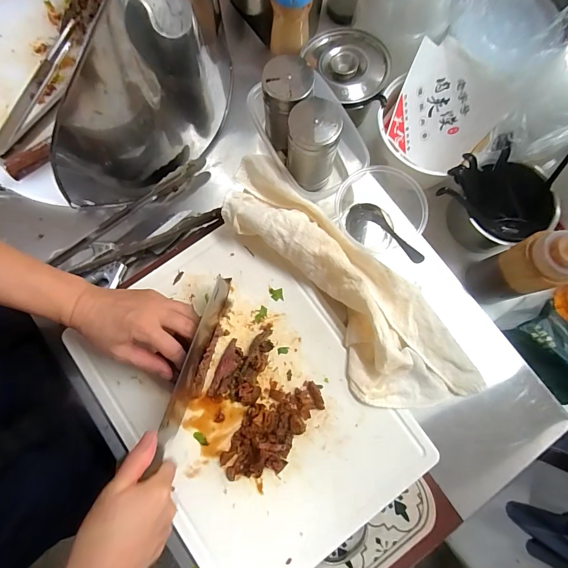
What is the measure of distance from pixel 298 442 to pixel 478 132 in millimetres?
516

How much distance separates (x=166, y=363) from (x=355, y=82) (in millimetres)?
479

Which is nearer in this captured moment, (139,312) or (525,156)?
(139,312)

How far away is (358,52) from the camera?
0.513 metres

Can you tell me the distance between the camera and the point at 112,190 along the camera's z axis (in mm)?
474

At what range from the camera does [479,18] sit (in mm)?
453

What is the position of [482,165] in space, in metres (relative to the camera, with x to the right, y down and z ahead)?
(0.276, -0.164, 0.467)

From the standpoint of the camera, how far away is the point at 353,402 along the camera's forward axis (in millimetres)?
417

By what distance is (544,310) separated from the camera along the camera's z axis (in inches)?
18.35

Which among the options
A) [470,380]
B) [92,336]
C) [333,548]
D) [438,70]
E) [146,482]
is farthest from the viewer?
[438,70]

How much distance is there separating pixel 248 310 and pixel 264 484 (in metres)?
0.208

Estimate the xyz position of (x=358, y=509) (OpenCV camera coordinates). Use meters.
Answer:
(0.088, 0.266, 0.397)

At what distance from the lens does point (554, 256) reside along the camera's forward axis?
1.230ft

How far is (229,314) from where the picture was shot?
0.433 metres

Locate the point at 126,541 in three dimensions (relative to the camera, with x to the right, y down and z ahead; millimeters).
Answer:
(-133, 217, 284)

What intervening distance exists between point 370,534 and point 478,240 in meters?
0.437

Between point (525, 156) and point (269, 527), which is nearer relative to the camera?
point (269, 527)

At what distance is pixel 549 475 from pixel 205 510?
3.499 feet

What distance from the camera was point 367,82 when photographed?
1.664 ft

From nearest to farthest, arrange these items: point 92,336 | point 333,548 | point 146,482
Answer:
point 146,482, point 92,336, point 333,548

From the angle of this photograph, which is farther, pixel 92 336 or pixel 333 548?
pixel 333 548

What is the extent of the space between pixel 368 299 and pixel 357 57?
0.381 meters

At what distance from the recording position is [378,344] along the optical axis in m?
0.386
